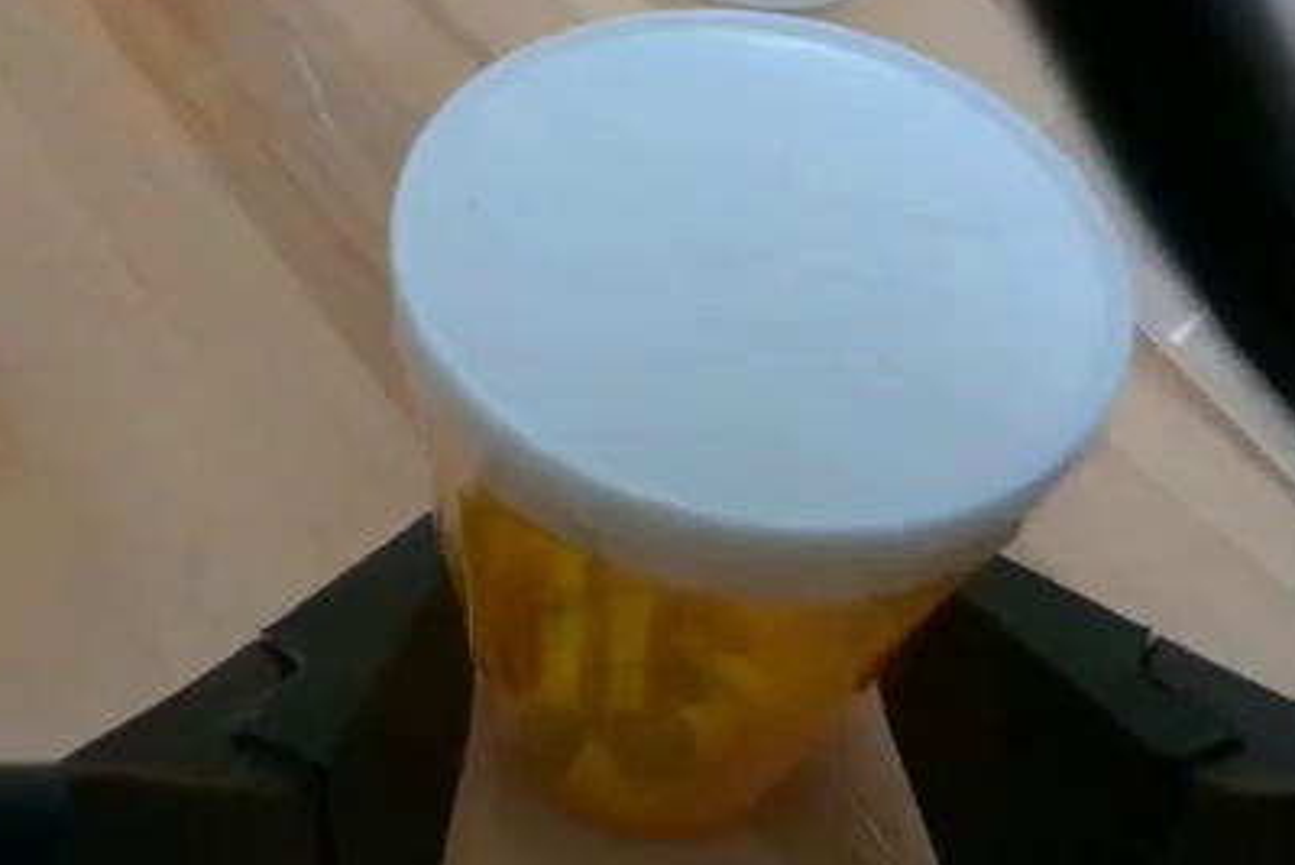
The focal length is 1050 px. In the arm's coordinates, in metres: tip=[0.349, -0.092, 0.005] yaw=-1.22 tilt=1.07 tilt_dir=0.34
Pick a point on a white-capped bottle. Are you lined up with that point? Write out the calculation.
White-capped bottle: at (755, 393)
Going straight down, the gripper lands at: (687, 545)
Gap right in the picture ≈ -0.003 m
Gap up in the picture ≈ -0.020 m, ignoring height (the point only appears above the landing spot because of the viewpoint)
Picture right, in the arm's axes = (cos(yaw), sin(yaw)) = (cos(-1.22), sin(-1.22)) = (0.344, -0.939)
Picture up, in the arm's axes = (-sin(yaw), cos(yaw)) = (0.939, 0.344)
Move = gap right × picture right + gap up × picture up = -0.003 × (0.344, -0.939) + (-0.020) × (0.939, 0.344) = (-0.020, -0.004) m
New position = tip + move = (0.349, -0.092) + (-0.020, -0.004) = (0.329, -0.096) m
Distance to move = √((-0.020)² + (-0.004)²) = 0.02040 m
Lined up (within 0.02 m)? 0.02040 ≥ 0.02, so no
